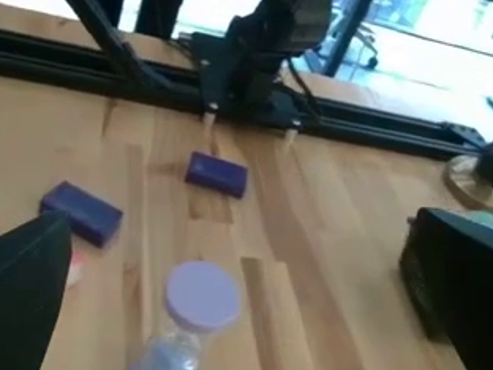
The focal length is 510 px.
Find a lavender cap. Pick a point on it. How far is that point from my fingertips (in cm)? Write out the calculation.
Where the fingertips would meet: at (255, 226), depth ≈ 10.9 cm
Lavender cap: at (203, 293), depth ≈ 28.7 cm
Forward = object depth - fingertip depth = 28.7 - 10.9 = 17.8 cm
Right of the fingertips ≈ -1.2 cm
Down from the fingertips ≈ 6.8 cm
Distance = sqrt(forward^2 + right^2 + down^2) = sqrt(17.8^2 + (-1.2)^2 + 6.8^2) = 19.1 cm
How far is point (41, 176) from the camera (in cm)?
46.5
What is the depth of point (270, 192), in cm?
54.7
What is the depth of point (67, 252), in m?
0.10
